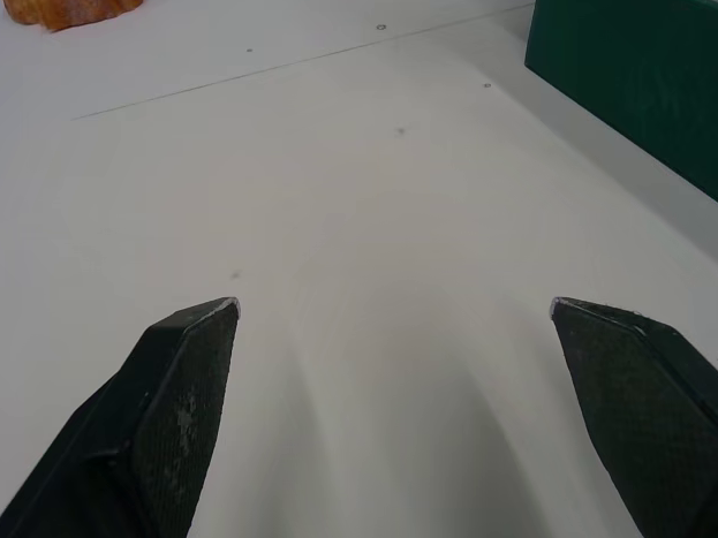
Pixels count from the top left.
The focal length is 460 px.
Depth order question: does pixel (423, 453) come after pixel (199, 409) going away from the camera? (yes/no)
=> yes
I'd like the distance from the camera to pixel (541, 165). Answer in centimetres.
=> The camera is 20.1 cm from pixel (541, 165).
camera distance: pixel (175, 431) less than pixel (657, 220)? (yes/no)
=> yes
